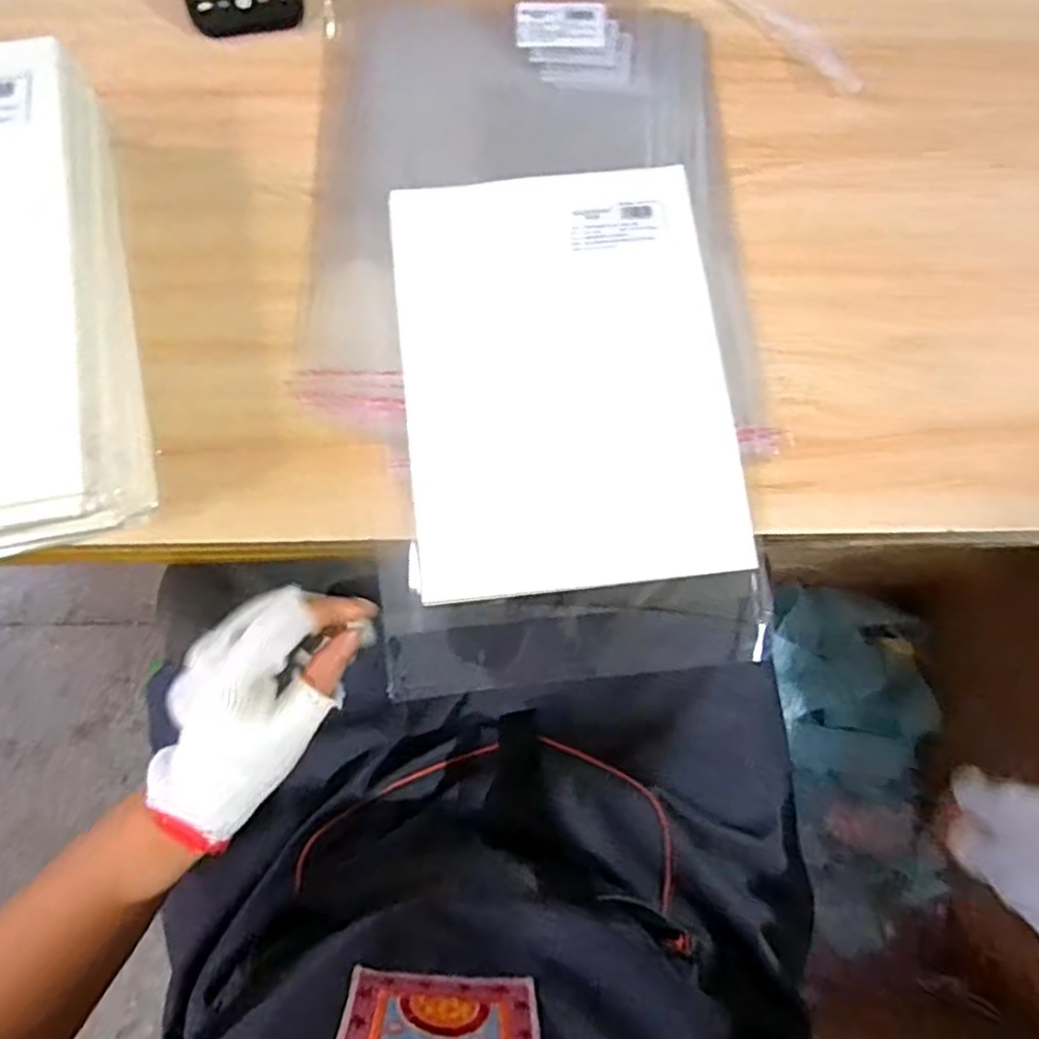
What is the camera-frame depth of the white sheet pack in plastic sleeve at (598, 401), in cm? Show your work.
Opposite edges: (571, 175), (571, 683)
Physical size across the line of sight ≈ 29.7 cm
Size in pixels = 683 − 175 = 508 px
Focal length ≈ 700 px
Distance = focal length × physical size ÷ size in pixels = 700 × 29.7 ÷ 508 = 40.9 cm
